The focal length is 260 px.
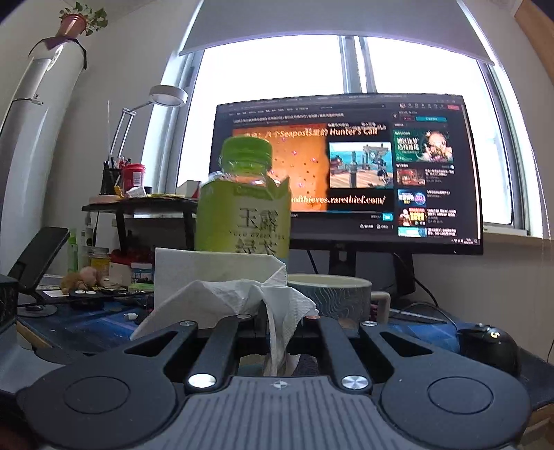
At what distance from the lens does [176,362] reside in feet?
0.220

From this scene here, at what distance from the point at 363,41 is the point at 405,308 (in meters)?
0.949

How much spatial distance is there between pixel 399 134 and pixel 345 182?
6.17 inches

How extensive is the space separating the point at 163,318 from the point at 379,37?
107.0cm

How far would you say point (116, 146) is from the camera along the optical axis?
0.687 metres

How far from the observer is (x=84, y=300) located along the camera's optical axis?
0.329 m

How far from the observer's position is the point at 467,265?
0.581 meters

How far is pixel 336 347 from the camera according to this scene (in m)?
0.073

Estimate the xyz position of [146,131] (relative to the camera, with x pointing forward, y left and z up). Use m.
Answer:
(0.766, 0.466, 0.405)

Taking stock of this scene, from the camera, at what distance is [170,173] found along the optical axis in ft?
2.928

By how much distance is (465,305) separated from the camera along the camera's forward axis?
57.8 cm

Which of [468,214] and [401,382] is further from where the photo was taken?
[468,214]

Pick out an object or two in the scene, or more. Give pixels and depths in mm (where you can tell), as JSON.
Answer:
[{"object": "mug", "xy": [329, 294], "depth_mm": 176}, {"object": "lit monitor", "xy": [346, 172], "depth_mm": 486}, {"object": "mouse", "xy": [489, 350]}, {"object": "crumpled white paper towel", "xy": [239, 294], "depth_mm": 110}, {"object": "desk lamp", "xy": [168, 95], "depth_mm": 472}]

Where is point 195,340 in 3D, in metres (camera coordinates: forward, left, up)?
(0.082, 0.028, -0.033)

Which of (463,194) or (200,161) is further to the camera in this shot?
(200,161)

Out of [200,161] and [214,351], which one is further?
[200,161]

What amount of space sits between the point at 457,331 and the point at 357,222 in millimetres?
279

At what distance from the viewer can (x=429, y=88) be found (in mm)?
703
